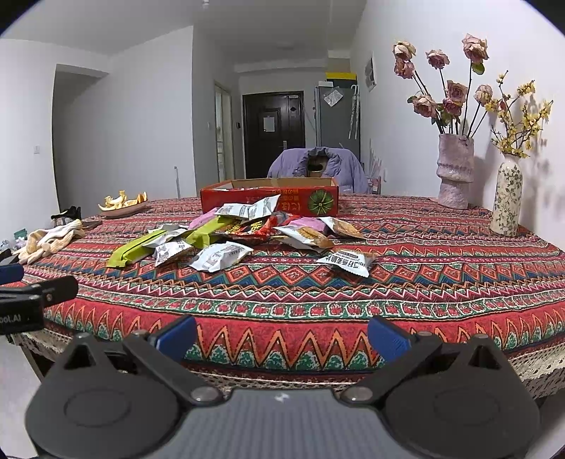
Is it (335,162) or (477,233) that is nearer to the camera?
(477,233)

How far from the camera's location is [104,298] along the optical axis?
10.31 inches

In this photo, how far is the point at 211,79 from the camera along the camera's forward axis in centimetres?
303.2

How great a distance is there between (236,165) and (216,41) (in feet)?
7.517

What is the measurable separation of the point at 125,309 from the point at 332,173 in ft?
4.464

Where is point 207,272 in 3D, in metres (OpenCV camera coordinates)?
(-0.100, 0.022, 0.333)

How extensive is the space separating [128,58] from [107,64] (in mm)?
375

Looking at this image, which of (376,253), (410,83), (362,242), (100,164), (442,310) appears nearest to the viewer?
(442,310)

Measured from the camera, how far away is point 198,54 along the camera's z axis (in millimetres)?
2461

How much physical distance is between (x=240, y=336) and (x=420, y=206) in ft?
2.278

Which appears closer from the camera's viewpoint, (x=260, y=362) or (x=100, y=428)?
(x=100, y=428)

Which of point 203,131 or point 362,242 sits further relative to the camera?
point 203,131

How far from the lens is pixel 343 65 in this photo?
3.107 meters

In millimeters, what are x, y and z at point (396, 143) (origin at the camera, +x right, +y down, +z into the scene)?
(800, -802, 1637)

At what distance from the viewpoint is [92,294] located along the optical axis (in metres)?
0.271

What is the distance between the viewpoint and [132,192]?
9.942 feet

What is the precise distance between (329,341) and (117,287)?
27.7cm

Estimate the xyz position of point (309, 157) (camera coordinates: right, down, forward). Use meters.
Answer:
(0.150, -0.570, 1.453)

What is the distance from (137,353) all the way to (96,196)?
4154mm

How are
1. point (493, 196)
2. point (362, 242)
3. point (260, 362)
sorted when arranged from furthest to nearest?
point (493, 196)
point (362, 242)
point (260, 362)

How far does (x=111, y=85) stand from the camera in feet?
8.035

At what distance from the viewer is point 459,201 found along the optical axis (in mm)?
685

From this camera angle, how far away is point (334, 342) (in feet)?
0.671
